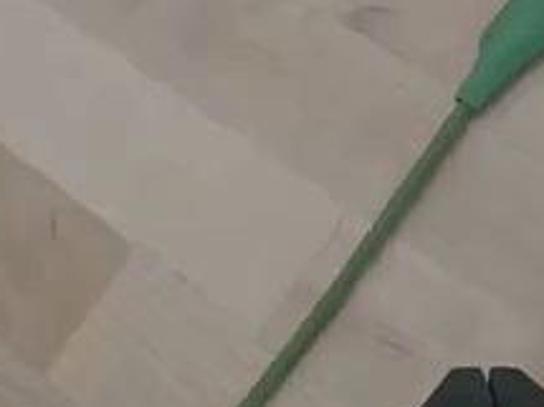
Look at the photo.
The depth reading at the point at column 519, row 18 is 9.0 inches.
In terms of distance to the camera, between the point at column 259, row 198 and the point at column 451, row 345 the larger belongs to the point at column 259, row 198.
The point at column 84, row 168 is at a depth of 10.9 inches.
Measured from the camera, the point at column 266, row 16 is 10.7 inches away.
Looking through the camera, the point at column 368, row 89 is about 9.8 inches away.
